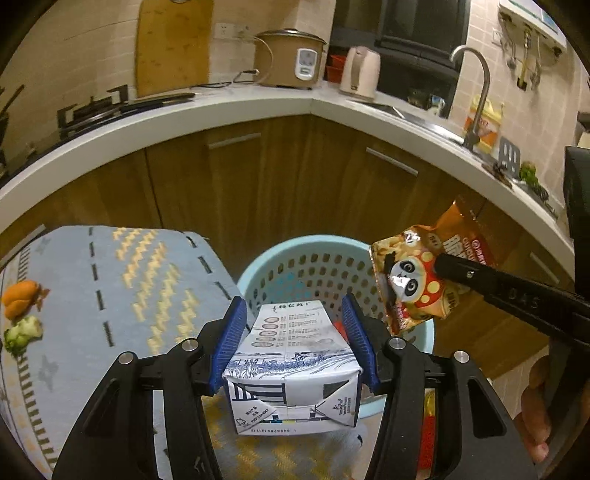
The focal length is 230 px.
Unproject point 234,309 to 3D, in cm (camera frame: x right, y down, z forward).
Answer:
(-2.8, 3.0, 10.1)

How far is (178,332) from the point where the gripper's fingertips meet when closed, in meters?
0.105

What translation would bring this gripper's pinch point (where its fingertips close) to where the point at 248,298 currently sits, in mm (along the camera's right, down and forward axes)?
(-60, 35, 156)

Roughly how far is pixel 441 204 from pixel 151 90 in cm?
102.6

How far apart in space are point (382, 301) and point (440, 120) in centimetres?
99.7

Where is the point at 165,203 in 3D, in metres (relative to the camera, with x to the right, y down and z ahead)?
(-0.267, -0.085, 0.409)

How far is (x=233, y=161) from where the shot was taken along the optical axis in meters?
0.492

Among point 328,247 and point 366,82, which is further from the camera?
point 366,82

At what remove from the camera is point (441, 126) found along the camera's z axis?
0.731m

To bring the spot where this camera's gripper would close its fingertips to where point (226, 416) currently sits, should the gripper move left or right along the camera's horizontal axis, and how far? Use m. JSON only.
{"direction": "left", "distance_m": 0.047}

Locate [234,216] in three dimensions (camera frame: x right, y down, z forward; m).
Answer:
(-0.165, -0.077, 0.605)

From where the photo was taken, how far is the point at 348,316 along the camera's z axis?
0.347 ft

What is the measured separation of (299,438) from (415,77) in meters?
1.246

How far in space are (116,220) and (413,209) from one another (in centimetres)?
66.4

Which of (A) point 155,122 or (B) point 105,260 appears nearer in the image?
(B) point 105,260

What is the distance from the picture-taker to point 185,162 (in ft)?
1.292

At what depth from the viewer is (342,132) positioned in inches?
21.32

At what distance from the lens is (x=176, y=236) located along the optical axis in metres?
0.248

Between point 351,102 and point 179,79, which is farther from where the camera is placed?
point 179,79

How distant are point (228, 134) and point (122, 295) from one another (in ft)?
1.280

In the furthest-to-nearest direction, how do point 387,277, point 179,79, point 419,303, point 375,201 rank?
point 179,79 → point 375,201 → point 387,277 → point 419,303

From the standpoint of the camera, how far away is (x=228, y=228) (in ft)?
1.987

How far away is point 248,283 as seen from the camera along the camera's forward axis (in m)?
0.284

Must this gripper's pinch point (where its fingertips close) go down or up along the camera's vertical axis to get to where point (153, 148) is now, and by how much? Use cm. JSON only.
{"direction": "up", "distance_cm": 20.5}

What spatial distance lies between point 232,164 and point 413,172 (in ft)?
1.391

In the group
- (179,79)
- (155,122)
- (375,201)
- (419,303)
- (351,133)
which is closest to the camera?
(419,303)

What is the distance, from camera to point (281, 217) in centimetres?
79.1
